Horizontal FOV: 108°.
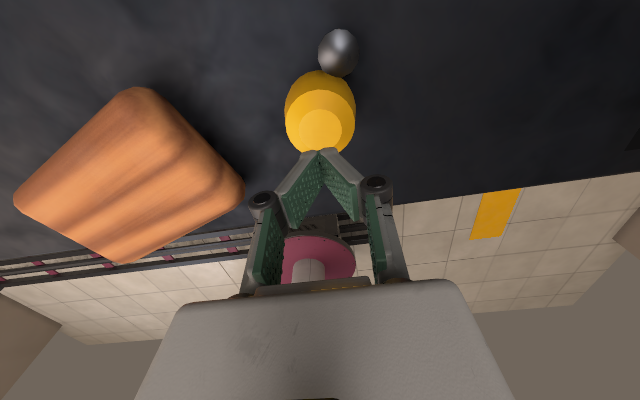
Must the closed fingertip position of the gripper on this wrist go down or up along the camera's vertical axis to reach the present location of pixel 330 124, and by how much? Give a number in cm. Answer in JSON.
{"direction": "up", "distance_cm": 4.2}

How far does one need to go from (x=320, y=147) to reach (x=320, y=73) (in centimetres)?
6.7

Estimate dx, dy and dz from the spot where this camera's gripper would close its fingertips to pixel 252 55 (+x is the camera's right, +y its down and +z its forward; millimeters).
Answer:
(-62, -112, 56)

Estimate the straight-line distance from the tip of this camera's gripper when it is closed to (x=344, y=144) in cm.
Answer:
6.5

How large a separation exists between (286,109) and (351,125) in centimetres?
5.8

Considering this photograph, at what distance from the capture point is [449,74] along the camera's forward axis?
8.75 inches

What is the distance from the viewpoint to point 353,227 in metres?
1.328

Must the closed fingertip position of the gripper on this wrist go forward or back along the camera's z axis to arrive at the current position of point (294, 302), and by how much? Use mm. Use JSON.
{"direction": "back", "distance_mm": 97}

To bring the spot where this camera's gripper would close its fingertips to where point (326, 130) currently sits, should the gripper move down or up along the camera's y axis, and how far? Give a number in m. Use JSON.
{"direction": "up", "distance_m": 0.038}

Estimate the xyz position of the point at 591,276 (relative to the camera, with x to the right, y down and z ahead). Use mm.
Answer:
(1936, 545, 1673)

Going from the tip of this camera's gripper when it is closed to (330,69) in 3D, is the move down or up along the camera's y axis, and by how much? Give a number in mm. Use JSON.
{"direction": "up", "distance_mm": 94}

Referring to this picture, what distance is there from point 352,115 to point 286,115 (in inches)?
2.18

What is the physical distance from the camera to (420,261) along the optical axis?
156.8 centimetres

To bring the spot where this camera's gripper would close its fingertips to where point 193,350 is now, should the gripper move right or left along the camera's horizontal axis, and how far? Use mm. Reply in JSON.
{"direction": "left", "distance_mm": 31}

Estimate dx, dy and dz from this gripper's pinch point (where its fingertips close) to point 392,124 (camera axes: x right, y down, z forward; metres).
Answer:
(0.077, -0.062, 0.095)

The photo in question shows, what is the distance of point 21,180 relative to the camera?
0.299 meters

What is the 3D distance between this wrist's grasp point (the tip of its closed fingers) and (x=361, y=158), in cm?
13.4

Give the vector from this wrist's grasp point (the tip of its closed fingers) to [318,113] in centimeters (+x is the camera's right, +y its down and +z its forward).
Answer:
(-0.2, -4.9, 2.9)

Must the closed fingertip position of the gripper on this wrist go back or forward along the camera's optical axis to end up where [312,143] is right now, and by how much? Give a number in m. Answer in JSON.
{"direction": "forward", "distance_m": 0.045}

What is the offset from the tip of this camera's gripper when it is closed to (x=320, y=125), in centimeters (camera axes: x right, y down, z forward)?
(-0.1, -4.1, 3.5)
